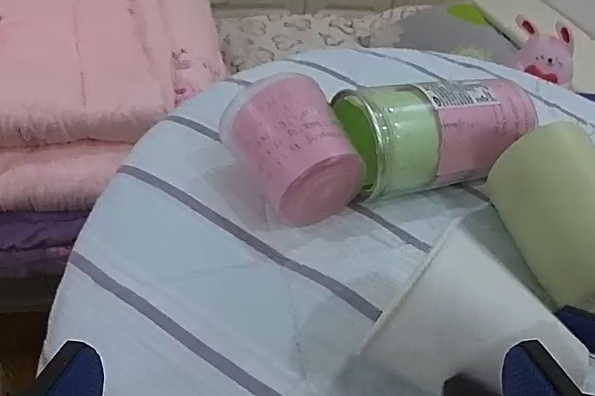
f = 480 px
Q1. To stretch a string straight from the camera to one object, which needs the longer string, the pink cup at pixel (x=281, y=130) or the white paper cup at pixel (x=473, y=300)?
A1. the pink cup

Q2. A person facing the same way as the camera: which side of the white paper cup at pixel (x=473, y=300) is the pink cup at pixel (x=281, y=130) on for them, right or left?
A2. left

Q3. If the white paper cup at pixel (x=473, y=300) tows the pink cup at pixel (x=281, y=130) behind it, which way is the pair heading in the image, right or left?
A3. right

